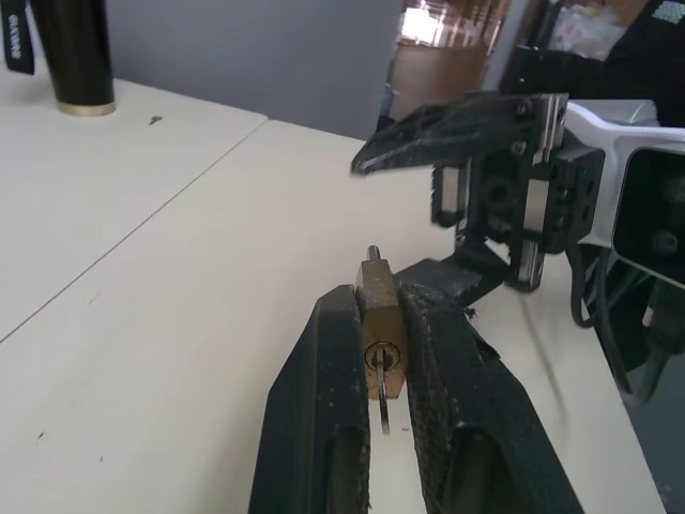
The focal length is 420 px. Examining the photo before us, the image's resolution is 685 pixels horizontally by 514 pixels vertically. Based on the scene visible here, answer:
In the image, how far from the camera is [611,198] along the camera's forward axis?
0.151 m

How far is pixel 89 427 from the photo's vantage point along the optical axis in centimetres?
20.6

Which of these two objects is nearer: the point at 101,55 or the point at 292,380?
the point at 292,380

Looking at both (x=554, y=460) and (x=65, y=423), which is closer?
(x=554, y=460)

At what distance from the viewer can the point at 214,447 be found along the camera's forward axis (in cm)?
21.0

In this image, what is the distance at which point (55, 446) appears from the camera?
19.6 centimetres

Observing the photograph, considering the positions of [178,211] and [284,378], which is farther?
[178,211]

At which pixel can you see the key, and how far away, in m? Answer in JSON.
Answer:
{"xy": [382, 387], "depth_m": 0.091}

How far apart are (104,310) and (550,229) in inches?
10.19

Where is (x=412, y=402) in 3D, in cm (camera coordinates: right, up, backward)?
(1.4, -2.8, -8.4)

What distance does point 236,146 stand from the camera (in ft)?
1.715

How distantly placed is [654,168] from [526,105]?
0.047 metres

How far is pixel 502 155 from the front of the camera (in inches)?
6.12

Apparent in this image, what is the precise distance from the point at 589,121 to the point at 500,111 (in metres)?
0.039

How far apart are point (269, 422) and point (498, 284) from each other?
0.452 ft

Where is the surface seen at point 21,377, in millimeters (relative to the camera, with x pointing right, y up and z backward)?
(-169, -62, -221)

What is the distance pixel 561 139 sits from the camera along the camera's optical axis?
0.151 meters

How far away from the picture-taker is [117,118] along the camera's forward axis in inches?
20.75
